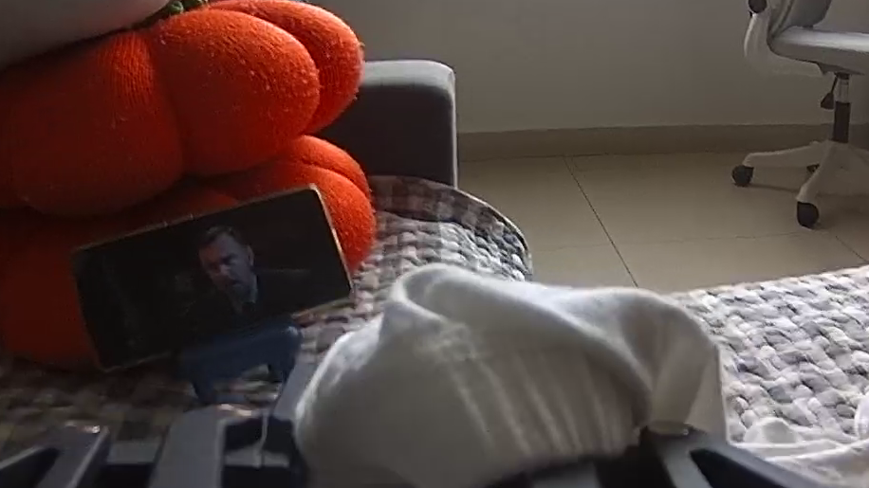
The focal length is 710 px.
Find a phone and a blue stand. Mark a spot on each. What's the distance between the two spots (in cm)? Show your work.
Phone: pixel (182, 283), depth ≈ 40.7 cm
Blue stand: pixel (272, 348), depth ≈ 39.8 cm
Difference across the image ≈ 6.5 cm
Depth difference = 40.7 - 39.8 = 0.9 cm
Straight-line distance = √(difference across the image² + depth difference²) = √(6.5² + 0.9²) = 6.6 cm
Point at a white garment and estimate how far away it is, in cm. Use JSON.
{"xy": [477, 382], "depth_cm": 9.2}
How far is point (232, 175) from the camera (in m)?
0.55
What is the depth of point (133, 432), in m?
0.39
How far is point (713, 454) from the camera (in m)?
0.08
